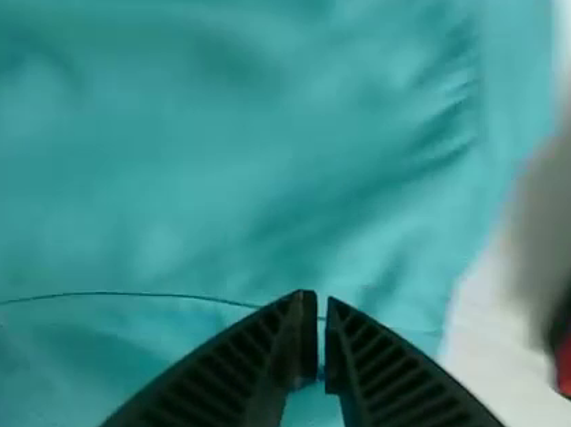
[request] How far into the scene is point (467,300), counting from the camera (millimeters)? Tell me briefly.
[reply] Somewhere near 195 mm.
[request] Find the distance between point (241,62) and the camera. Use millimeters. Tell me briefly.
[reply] Roughly 190 mm from the viewpoint.
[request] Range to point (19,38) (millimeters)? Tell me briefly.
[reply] Roughly 194 mm.
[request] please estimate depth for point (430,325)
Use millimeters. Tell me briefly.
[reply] Around 198 mm.
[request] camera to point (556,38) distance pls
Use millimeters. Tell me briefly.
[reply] About 181 mm.
